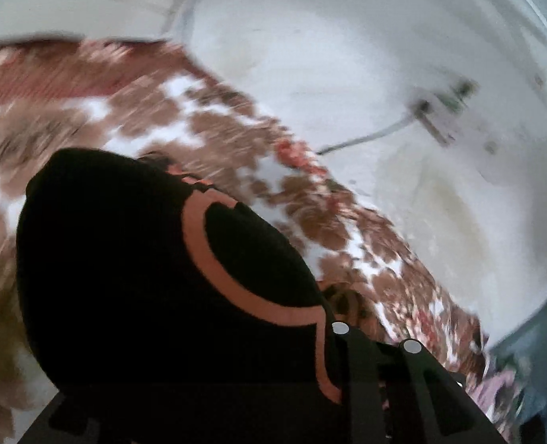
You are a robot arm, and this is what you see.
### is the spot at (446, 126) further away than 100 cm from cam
No.

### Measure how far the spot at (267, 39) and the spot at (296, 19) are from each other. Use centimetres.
About 12 cm, straight-line.

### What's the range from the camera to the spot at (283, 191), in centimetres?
About 56 cm from the camera.

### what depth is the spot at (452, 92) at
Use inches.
Estimated at 21 in.

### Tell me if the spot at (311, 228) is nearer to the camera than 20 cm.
No.

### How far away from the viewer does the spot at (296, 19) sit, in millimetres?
Depth: 599 mm.

